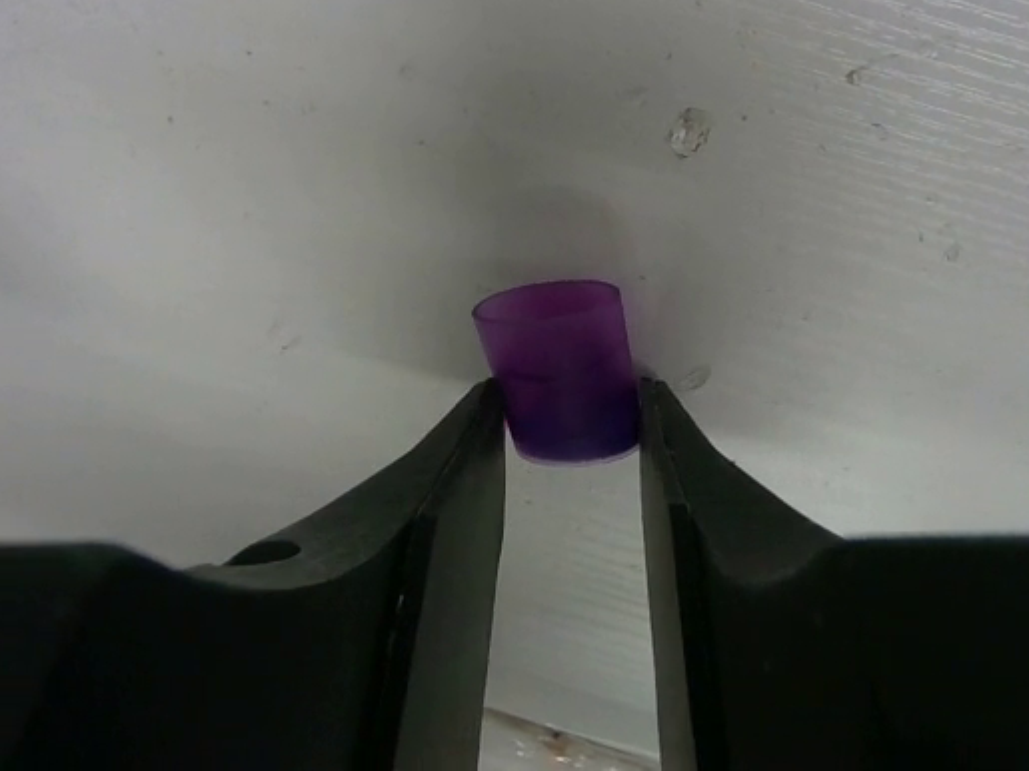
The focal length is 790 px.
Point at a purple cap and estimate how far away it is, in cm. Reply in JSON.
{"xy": [552, 336], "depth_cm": 13.3}
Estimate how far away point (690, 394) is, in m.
0.151
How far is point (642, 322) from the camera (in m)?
0.146
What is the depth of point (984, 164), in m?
0.122
